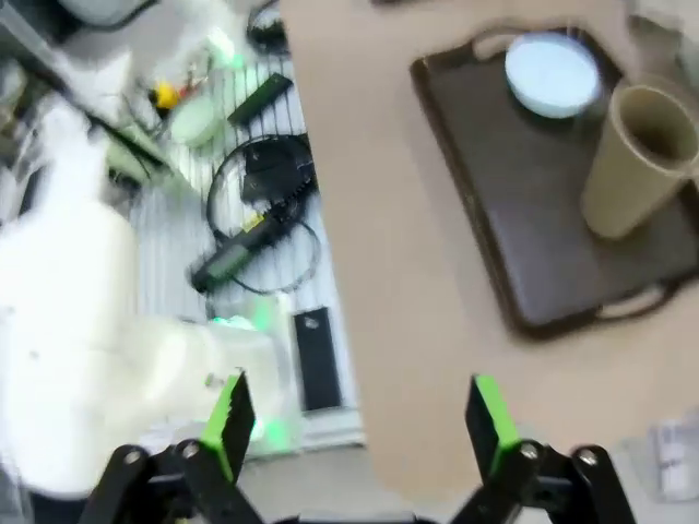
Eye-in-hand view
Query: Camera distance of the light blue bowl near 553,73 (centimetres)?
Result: about 38.4 cm
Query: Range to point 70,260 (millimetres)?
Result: about 248 mm
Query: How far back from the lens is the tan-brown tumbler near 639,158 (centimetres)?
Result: about 23.0 cm
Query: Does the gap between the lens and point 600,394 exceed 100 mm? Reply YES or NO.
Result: YES
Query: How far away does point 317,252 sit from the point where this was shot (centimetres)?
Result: about 61.9 cm
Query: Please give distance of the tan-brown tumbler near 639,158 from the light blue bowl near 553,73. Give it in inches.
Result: about 8.5 in
